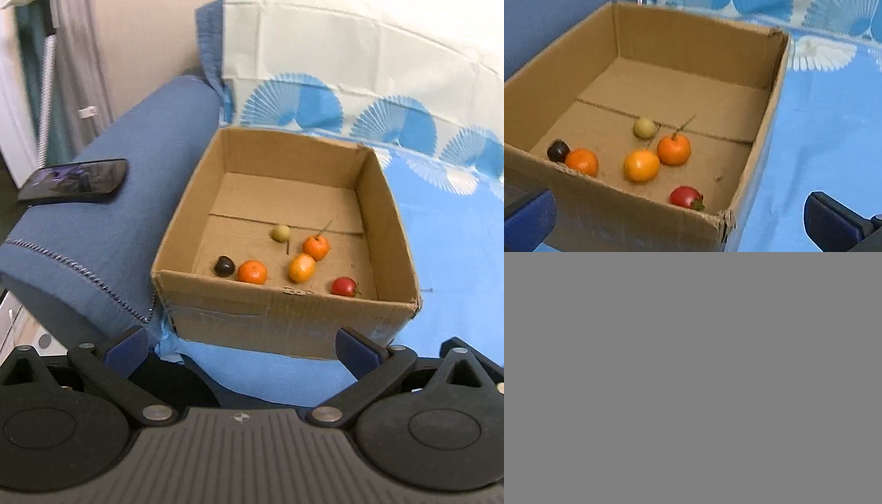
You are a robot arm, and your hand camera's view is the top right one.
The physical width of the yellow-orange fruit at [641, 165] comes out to 40 mm.
